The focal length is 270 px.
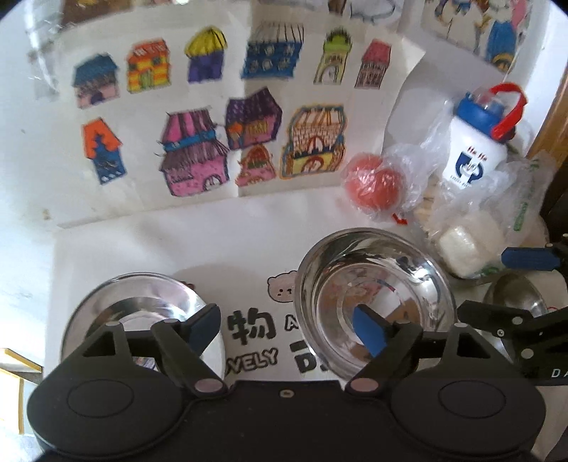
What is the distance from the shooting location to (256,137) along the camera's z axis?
0.278m

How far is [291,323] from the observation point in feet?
0.787

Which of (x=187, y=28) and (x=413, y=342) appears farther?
(x=187, y=28)

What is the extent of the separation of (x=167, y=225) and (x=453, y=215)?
1.108ft

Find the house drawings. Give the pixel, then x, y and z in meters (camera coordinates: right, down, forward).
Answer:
[251,121], at (-0.037, -0.131, 0.261)

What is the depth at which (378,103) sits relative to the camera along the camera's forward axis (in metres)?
0.285

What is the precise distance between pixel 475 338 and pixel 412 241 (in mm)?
259

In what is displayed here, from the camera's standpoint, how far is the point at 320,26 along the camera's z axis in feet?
0.631

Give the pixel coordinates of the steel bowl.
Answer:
(374, 302)

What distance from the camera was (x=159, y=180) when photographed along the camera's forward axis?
0.281m

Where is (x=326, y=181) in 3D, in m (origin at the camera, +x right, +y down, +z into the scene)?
(0.055, -0.085, 0.353)

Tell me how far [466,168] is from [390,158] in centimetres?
11.8

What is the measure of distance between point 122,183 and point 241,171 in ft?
0.486

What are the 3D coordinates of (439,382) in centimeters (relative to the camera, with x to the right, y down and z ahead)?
(4.0, 3.6, 5.4)

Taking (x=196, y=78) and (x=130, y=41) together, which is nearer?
(x=130, y=41)

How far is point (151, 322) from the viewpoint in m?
0.220

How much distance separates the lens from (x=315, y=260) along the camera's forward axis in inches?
9.84

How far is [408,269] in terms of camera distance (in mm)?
268

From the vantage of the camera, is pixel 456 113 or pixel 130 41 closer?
pixel 130 41
